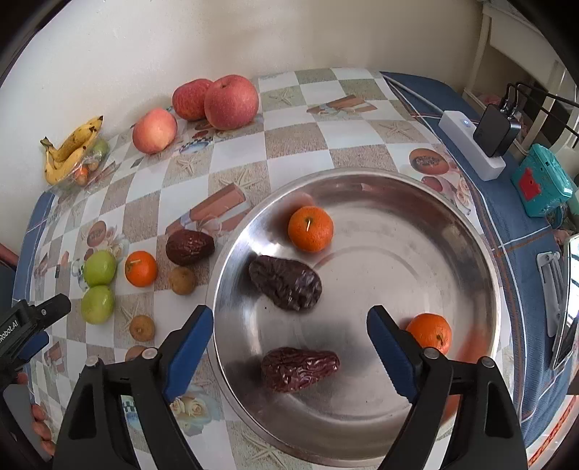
**In image terms, which way, right or left, should the gripper shift to go from the orange at (310, 227) over to the small brown round fruit at (141, 328)?**
left

**After a left-right flip of the picture, where would the small brown round fruit at (141, 328) sit relative to the white power strip: left or right?**
right

**If you rotated the image a half turn, which side of the white power strip would the orange at (310, 227) be on, left or right?**
right

